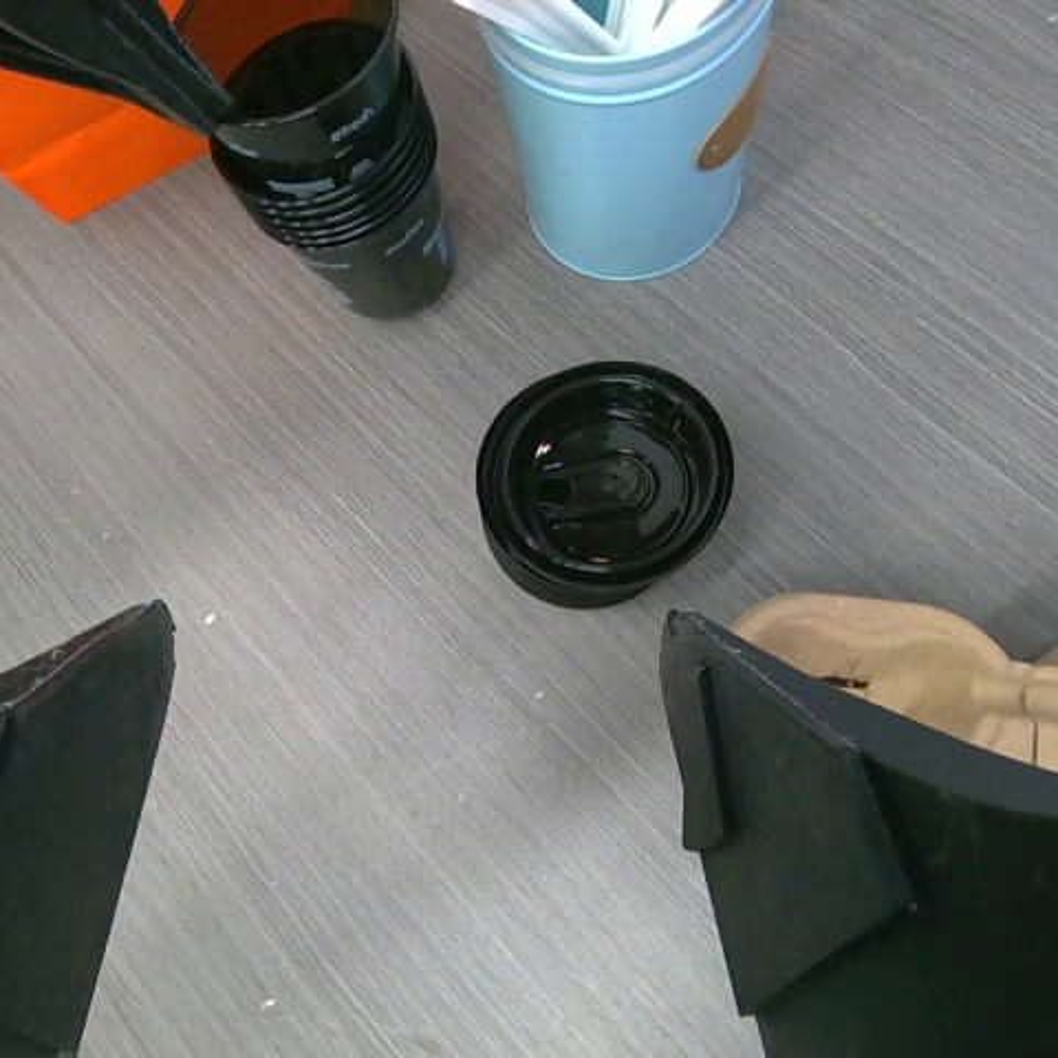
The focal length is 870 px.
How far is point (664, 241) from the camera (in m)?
0.394
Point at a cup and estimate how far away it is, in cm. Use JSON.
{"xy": [333, 157], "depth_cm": 31.7}
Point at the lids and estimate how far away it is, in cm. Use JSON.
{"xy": [602, 481], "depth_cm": 33.0}
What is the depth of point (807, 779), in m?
0.091
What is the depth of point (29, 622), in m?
0.474
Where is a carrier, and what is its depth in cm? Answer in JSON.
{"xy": [920, 662], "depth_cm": 32.6}
